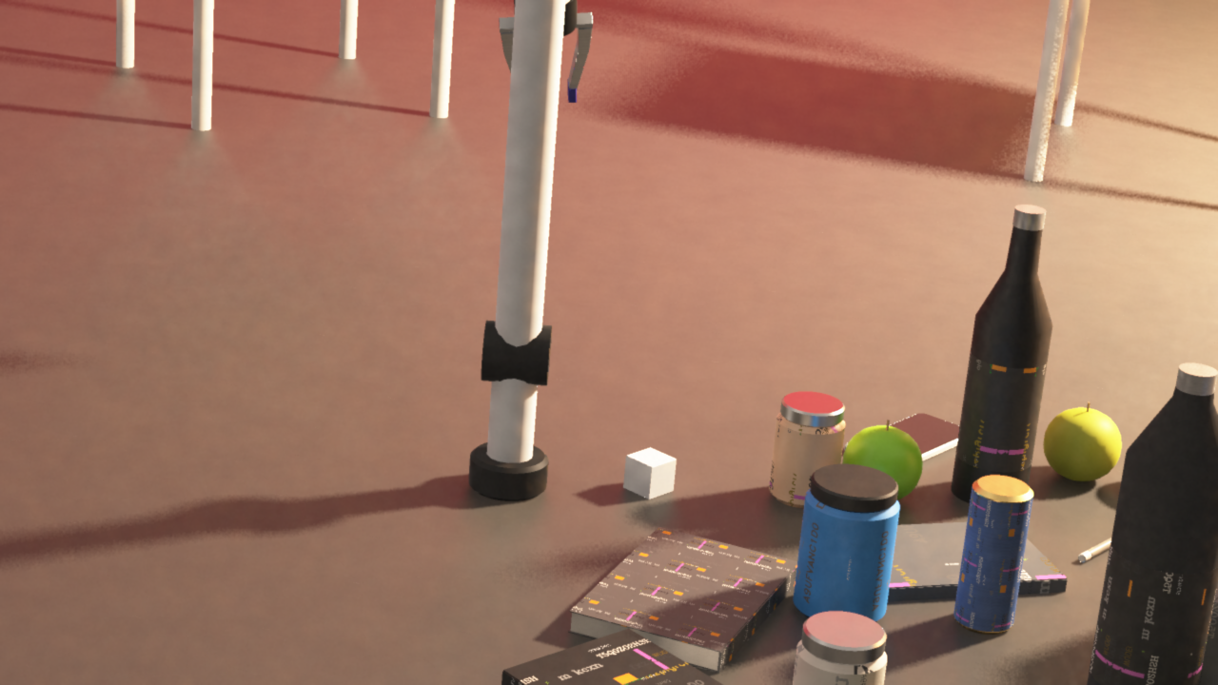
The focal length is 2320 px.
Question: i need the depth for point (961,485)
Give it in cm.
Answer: 233 cm, roughly.

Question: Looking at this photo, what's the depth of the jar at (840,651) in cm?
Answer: Close to 169 cm.

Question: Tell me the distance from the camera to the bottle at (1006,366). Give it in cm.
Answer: It's roughly 227 cm from the lens.

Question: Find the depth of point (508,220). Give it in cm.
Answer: I'd say 215 cm.

